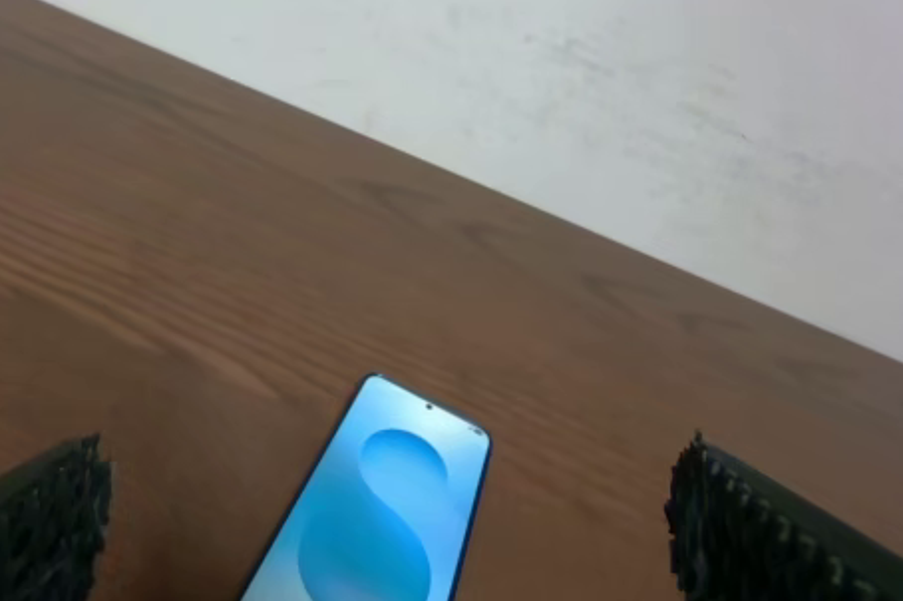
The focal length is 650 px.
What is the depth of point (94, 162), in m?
0.417
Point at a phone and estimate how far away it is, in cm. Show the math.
Position in the image: (370, 538)
Edge pixels: (304, 484), (457, 569)
Span in pixels = √((457 - 304)² + (569 - 484)²) = 175 px
True span ≈ 7.3 cm
Distance from the camera = focal length × true span / span in pixels = 650 × 7.3 / 175 = 27.1 cm
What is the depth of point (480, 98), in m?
0.581
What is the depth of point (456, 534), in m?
0.282
